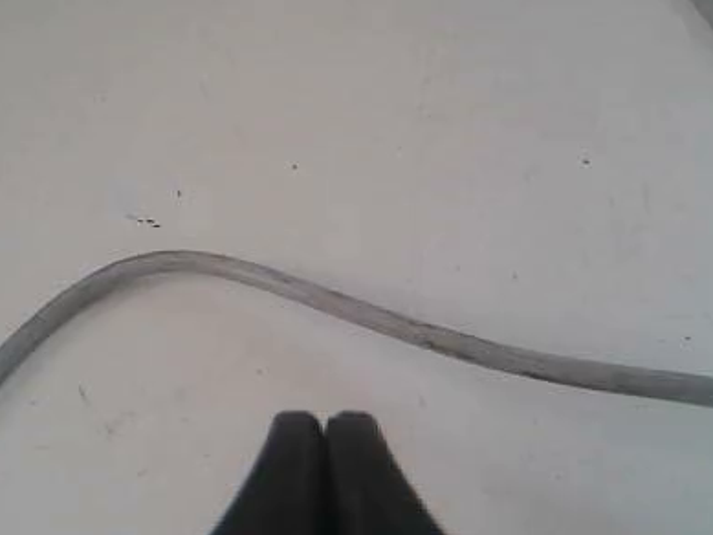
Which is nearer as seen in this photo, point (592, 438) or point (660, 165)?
point (592, 438)

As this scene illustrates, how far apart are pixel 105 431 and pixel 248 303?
0.056 meters

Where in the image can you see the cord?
(279,281)

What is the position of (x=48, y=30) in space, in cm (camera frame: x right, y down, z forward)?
(-13.2, -10.2, 38.0)

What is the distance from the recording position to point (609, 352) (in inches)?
9.87

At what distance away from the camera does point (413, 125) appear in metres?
0.319

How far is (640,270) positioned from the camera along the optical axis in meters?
0.268

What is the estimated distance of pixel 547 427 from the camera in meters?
0.238

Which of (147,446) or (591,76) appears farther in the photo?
(591,76)

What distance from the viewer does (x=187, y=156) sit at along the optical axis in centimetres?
31.9

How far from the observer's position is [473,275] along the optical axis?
0.272m

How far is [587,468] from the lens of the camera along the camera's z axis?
23.0cm

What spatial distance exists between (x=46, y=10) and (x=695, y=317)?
0.968ft

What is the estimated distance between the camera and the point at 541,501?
0.225m

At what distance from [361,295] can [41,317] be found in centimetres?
10.0

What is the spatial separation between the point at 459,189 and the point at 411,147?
0.087 feet

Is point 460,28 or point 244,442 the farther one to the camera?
point 460,28

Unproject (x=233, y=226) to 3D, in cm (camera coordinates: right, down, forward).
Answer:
(-4.1, -1.4, 29.5)
